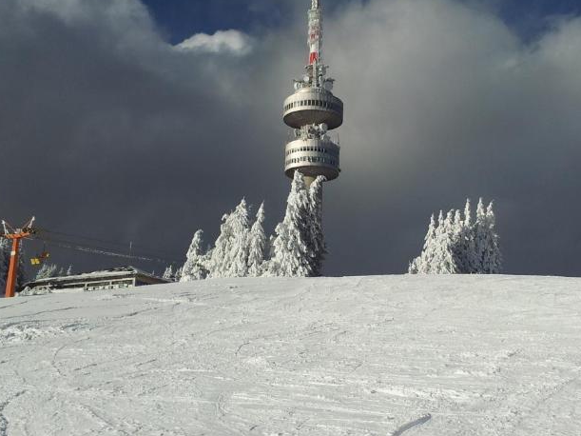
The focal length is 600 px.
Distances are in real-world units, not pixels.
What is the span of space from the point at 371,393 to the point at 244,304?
1177 cm

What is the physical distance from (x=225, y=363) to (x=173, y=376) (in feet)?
4.34

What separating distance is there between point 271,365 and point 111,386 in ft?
9.99

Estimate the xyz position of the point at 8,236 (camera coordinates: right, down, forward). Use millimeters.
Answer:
(-25192, 1675, 56219)

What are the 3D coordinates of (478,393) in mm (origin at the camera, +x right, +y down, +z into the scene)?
(3070, 2860, 9579)

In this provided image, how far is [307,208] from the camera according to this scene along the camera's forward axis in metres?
63.2

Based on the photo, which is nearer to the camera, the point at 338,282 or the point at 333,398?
the point at 333,398

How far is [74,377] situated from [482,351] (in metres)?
8.21

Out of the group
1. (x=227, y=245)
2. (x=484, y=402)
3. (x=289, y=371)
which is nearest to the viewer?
(x=484, y=402)

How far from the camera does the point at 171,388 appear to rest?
10.7 metres

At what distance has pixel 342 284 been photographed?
25.7m

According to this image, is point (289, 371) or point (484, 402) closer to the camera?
point (484, 402)

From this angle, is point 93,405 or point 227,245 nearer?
point 93,405

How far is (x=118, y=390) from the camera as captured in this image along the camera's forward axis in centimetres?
1071

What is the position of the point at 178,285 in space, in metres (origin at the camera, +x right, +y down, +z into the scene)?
(-5.22, 3.18, 28.91)

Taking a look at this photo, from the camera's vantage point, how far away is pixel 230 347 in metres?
14.2

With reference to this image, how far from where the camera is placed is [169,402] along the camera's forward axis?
32.3 ft

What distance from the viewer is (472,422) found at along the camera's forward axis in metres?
8.25

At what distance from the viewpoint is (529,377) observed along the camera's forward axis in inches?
410

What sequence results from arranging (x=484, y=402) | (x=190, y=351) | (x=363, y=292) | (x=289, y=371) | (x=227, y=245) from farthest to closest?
(x=227, y=245)
(x=363, y=292)
(x=190, y=351)
(x=289, y=371)
(x=484, y=402)

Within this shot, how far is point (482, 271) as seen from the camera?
71706mm

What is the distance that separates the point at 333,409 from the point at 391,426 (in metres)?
1.10

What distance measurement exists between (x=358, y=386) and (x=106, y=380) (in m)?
4.73
